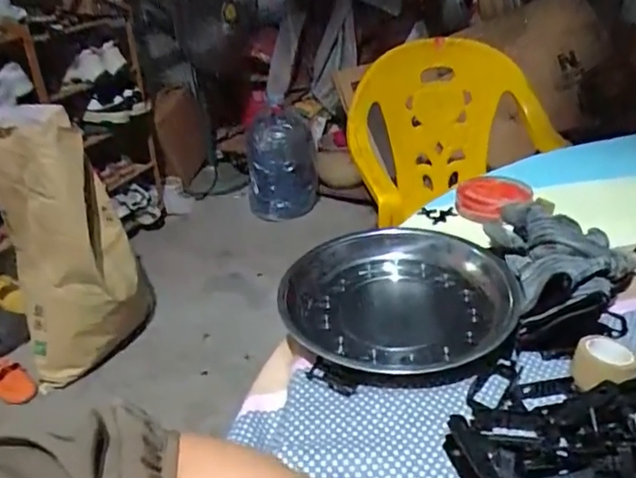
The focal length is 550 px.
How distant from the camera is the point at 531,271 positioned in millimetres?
426

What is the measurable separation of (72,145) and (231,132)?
143.3 cm

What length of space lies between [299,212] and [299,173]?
0.243 metres

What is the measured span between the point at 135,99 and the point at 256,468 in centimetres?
190.8

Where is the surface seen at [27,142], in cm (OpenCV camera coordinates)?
(-74.3, -24.6, 139.7)

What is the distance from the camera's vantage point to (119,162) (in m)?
2.376

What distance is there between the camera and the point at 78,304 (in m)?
1.505

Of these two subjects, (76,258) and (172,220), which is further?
(172,220)

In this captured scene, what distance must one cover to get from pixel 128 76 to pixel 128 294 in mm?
1146

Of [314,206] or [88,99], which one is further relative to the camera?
[314,206]

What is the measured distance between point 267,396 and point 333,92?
2.625 m

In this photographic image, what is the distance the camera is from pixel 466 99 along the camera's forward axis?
158.5 centimetres

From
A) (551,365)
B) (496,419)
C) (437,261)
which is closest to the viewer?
(496,419)

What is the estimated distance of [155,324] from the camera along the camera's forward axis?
1.757 m

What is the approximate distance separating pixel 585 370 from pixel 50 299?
1471mm

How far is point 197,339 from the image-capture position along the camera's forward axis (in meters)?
1.747

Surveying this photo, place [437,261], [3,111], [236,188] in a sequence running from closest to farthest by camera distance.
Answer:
1. [437,261]
2. [3,111]
3. [236,188]

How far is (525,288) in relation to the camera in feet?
1.379

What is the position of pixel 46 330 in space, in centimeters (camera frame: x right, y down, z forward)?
(-75.1, 25.4, 150.8)

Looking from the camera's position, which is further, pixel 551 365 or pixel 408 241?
pixel 408 241

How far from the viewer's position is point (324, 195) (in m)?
2.590

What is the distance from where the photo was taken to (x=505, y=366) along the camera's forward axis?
390 millimetres

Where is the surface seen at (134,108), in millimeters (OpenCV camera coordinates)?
(-671, -478, 1999)
